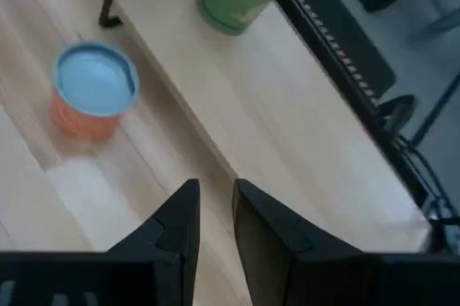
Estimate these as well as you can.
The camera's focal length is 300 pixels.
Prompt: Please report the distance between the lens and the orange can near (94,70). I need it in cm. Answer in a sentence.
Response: Measured from the camera, the orange can near (94,70) is 23 cm away.

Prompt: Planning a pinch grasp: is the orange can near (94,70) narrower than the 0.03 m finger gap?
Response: No.

